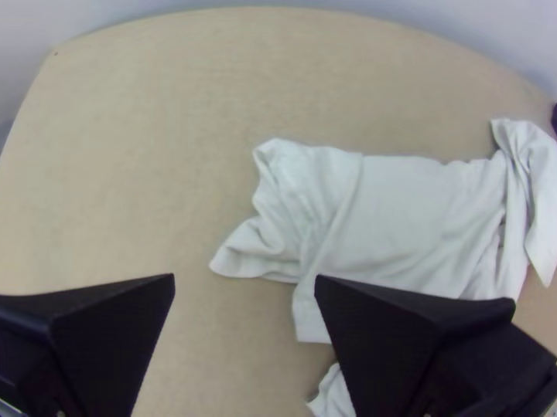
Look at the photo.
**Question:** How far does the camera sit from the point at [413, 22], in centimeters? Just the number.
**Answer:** 32.3

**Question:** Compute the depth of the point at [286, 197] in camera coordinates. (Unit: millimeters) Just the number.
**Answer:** 192

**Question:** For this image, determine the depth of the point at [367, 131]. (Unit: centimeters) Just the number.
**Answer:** 23.8

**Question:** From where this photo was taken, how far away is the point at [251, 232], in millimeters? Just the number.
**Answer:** 191

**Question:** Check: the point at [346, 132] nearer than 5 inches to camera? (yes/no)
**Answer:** No

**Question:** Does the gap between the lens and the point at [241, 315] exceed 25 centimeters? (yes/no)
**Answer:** No

